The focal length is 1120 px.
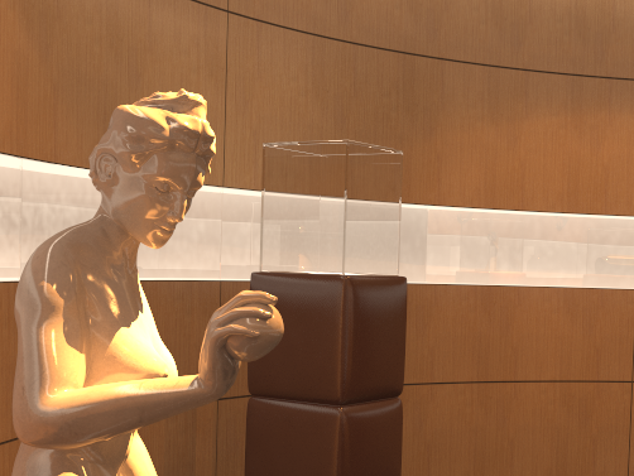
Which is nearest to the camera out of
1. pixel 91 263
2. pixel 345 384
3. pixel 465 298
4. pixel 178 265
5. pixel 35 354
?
pixel 35 354

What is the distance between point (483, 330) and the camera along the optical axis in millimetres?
5884

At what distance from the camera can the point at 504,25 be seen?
19.5 feet

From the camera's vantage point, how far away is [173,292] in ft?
15.1

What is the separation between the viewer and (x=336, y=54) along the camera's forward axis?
5387 mm

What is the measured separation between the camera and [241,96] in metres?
4.96

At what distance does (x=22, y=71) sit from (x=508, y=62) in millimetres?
3003

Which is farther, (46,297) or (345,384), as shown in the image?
(345,384)

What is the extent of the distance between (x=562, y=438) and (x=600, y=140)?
165 centimetres

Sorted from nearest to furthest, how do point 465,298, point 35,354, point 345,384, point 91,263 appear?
point 35,354, point 91,263, point 345,384, point 465,298

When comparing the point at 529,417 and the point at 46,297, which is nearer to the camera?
the point at 46,297

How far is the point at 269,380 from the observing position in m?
4.31

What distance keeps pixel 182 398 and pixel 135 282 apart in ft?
1.18

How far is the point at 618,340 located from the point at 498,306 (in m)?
0.76

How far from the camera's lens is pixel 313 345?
4.19m

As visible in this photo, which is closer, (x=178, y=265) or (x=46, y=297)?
(x=46, y=297)

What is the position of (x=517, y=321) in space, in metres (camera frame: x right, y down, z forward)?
(1.08, 0.45, 5.96)

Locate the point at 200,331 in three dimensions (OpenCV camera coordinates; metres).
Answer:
(-0.49, 0.40, 4.76)

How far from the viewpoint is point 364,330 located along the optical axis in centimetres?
421

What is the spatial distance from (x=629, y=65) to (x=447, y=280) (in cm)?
160

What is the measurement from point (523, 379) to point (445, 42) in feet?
6.00

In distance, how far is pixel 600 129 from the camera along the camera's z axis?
6107mm

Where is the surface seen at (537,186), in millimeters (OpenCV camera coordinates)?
(1185, -278, 6007)
